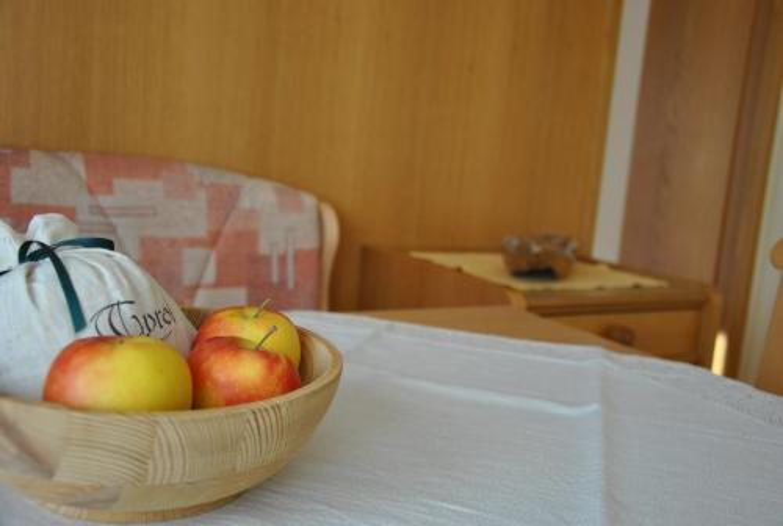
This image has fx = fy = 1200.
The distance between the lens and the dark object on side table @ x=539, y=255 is 2.1 m.
